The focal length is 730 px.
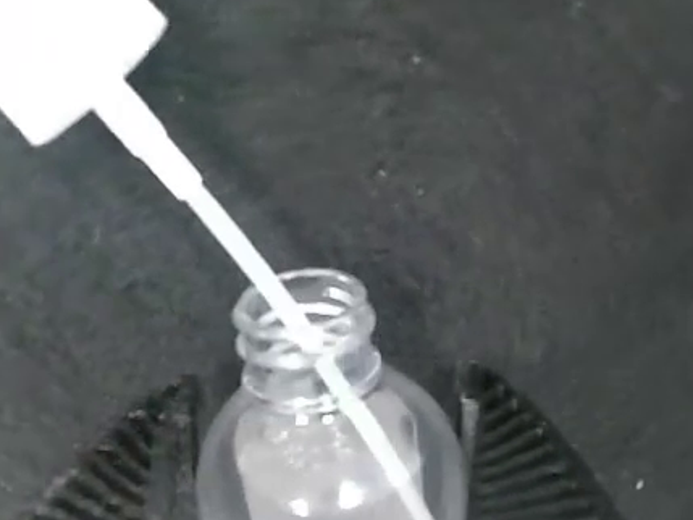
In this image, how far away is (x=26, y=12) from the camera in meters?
0.096

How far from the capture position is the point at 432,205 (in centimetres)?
12.4

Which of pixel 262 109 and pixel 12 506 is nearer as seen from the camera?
pixel 262 109

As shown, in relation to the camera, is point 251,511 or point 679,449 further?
point 679,449

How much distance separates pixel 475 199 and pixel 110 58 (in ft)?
0.201

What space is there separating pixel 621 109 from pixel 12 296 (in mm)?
104

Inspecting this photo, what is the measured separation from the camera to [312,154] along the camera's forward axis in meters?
0.118

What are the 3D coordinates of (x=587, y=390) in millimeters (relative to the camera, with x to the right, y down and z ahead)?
(45, 25, 141)

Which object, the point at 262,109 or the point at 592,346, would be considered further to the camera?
the point at 592,346

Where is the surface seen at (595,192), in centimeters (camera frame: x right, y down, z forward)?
(4.1, -1.1, 12.6)

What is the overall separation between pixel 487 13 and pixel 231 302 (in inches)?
2.41

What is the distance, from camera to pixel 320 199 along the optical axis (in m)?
0.121

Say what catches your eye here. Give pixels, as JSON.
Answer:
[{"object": "small clear bottle", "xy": [330, 488]}]

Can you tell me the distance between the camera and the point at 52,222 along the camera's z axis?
11.7 cm

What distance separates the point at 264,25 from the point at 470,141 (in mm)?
37

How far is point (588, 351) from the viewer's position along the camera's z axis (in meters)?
0.137

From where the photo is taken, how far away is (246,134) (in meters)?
0.116

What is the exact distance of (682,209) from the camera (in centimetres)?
12.9
